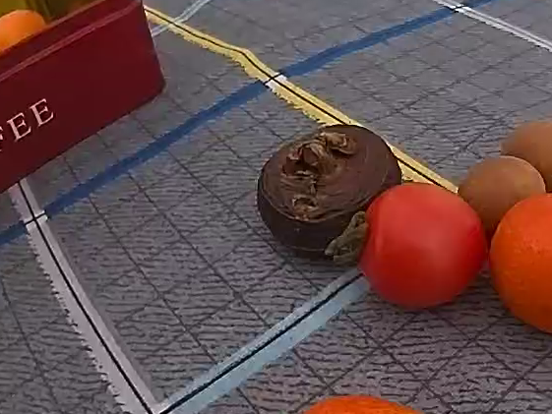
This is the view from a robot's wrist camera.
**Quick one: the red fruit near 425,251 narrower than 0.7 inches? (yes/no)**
No

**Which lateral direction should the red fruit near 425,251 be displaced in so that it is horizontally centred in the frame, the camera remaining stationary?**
Left

